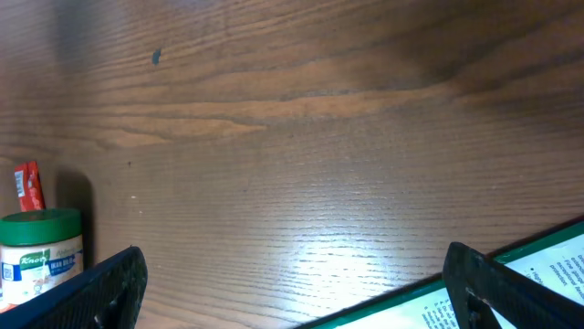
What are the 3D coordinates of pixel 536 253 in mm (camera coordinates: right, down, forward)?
(147, 54, 175)

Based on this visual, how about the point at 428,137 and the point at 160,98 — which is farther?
the point at 160,98

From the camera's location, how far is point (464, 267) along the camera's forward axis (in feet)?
0.275

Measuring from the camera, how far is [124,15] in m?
0.300

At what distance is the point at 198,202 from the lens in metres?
0.275

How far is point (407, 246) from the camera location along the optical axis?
20.7cm

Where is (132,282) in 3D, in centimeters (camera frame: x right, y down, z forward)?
(-4.7, 3.6, 8.9)

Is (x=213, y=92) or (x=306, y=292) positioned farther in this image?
(x=213, y=92)

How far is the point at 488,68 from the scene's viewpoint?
18.4 centimetres

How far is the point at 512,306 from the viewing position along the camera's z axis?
6.7 cm

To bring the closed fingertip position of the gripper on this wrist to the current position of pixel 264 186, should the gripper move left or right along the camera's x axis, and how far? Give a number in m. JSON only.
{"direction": "left", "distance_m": 0.021}

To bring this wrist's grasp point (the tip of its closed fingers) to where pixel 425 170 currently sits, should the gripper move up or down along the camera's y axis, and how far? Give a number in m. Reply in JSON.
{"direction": "up", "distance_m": 0.030}

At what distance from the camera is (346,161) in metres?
0.221

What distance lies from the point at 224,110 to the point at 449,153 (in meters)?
0.179

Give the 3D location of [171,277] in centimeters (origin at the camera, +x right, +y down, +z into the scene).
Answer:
(-11.7, 11.3, 29.3)

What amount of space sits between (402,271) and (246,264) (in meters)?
0.128

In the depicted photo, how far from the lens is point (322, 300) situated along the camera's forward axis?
0.233m

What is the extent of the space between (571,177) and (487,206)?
0.045 m

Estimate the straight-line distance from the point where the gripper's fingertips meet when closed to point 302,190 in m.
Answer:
0.142

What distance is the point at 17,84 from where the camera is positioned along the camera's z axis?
1.232ft

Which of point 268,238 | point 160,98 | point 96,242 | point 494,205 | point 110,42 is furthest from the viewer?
point 96,242

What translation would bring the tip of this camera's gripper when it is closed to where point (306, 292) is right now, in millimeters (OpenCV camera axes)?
(14, 70, 143)

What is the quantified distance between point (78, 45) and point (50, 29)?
55mm

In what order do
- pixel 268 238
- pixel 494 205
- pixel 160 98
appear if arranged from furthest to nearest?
pixel 160 98 > pixel 268 238 > pixel 494 205

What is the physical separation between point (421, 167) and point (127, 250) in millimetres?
180

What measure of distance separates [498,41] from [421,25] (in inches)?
1.87
